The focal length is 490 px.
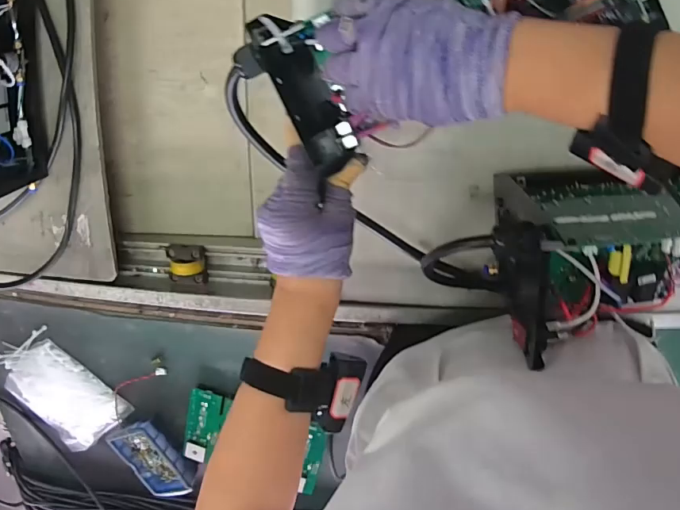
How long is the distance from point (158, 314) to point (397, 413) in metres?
0.413

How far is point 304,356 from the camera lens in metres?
0.382

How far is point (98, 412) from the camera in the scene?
2.455 feet

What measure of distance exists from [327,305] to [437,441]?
144 millimetres

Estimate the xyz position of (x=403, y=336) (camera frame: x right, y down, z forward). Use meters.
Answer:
(0.078, 0.100, 0.594)

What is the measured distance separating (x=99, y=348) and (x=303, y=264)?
1.627 feet

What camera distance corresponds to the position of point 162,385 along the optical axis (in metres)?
0.703

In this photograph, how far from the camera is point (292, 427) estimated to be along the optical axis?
0.371 m

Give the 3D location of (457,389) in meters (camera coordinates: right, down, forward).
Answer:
(0.090, 0.102, 0.356)

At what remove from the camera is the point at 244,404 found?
374mm

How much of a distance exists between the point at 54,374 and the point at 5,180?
365 millimetres

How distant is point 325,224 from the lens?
0.369 meters

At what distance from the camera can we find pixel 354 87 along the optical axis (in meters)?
0.293

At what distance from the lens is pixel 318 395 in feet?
1.296

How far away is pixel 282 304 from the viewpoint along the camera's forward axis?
0.395m

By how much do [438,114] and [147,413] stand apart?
2.209 feet

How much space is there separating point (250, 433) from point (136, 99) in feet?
1.677

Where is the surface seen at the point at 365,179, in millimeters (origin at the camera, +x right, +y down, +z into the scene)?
(29, -86, 548)
